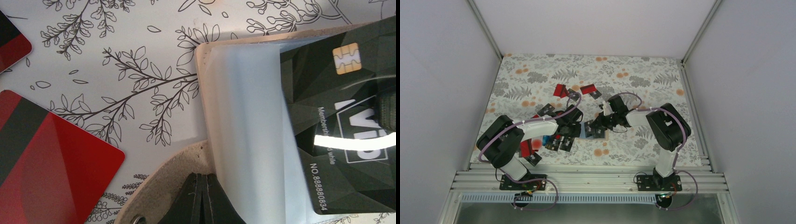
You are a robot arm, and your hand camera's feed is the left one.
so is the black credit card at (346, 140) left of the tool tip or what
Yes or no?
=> no
